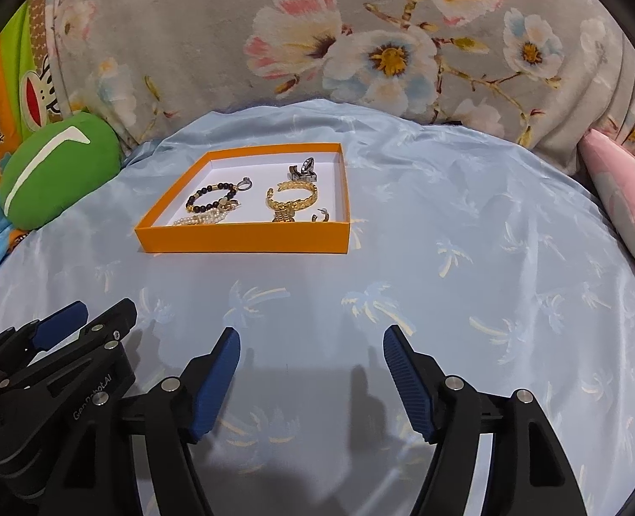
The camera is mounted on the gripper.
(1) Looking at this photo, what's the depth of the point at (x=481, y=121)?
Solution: Approximately 41.6 centimeters
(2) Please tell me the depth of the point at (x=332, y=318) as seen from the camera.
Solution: Approximately 17.0 centimeters
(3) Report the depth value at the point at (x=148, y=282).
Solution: Approximately 19.7 centimeters
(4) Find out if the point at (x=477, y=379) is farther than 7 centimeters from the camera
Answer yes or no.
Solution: Yes
